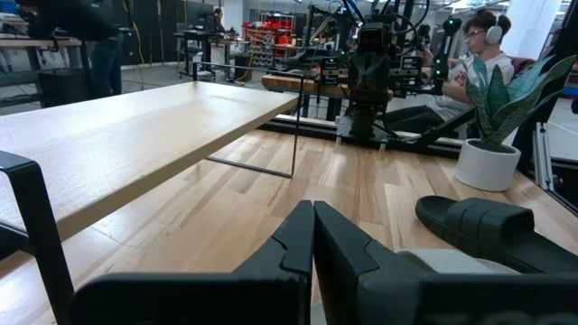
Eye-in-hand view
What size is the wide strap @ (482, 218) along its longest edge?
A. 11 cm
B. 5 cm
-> A.
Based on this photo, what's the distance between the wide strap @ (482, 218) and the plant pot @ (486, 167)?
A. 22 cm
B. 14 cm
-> A.
